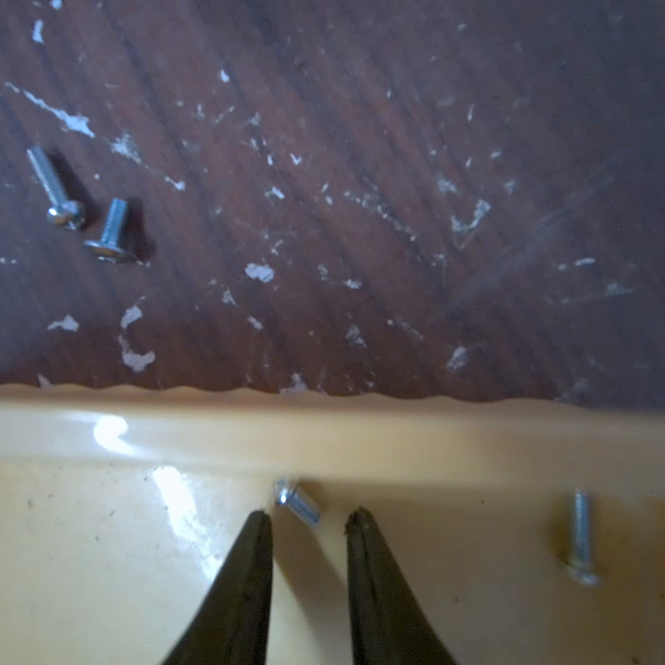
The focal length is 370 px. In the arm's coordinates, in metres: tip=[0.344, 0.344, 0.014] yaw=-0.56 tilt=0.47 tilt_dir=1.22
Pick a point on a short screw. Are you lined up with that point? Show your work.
Short screw: at (109, 250)
Going straight down, the gripper lands at: (306, 532)
Offset right in the picture ≈ -0.050 m
Offset up in the picture ≈ 0.069 m
Picture right, in the arm's axes = (cos(yaw), sin(yaw)) = (cos(-0.56), sin(-0.56)) = (0.847, -0.531)
Picture up, in the arm's axes = (-sin(yaw), cos(yaw)) = (0.531, 0.847)
Move = offset right × picture right + offset up × picture up = -0.050 × (0.847, -0.531) + 0.069 × (0.531, 0.847) = (-0.006, 0.085) m
New position = tip + move = (0.344, 0.344) + (-0.006, 0.085) = (0.338, 0.429) m
Distance to move = √((-0.006)² + 0.085²) = 0.085 m
Lined up (within 0.02 m)? 0.085 ≥ 0.02, so no
